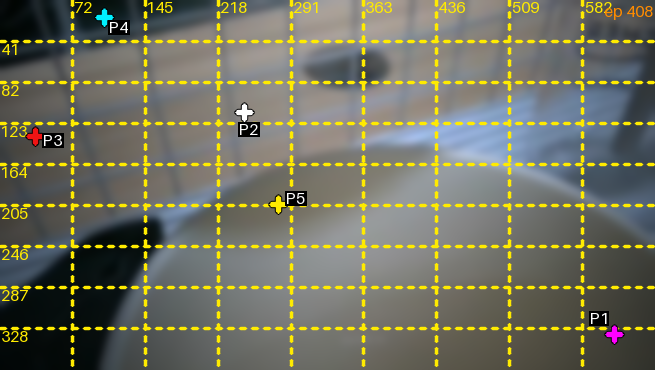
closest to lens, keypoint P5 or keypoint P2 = Keypoint P5
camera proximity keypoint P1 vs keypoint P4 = Keypoint P1
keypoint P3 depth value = 27.6 centimetres
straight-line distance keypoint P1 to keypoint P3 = 26.6 centimetres
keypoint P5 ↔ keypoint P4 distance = 181.1 centimetres
